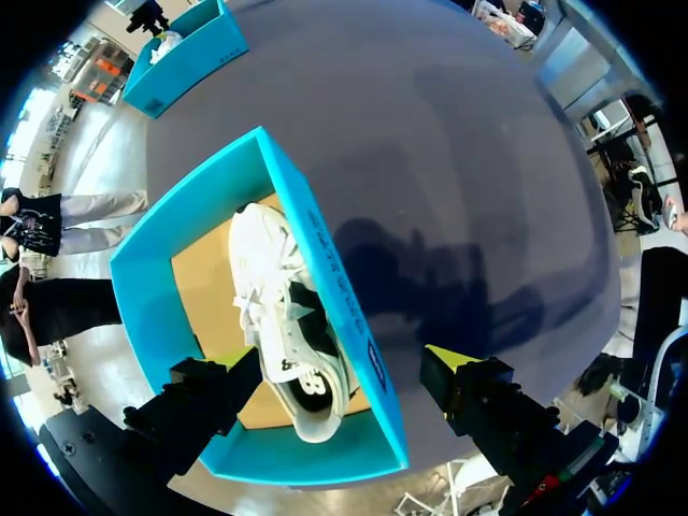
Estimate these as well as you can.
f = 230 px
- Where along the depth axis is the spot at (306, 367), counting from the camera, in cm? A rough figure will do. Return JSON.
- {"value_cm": 21}
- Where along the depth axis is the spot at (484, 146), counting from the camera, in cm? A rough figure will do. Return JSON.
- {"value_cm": 28}
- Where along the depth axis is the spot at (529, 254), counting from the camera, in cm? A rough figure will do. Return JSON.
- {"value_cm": 27}
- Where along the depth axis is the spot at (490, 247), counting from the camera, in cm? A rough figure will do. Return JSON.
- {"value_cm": 28}
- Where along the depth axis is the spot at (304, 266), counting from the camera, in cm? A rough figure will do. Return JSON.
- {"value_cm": 24}
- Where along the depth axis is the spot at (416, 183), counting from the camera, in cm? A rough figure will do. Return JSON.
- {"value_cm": 29}
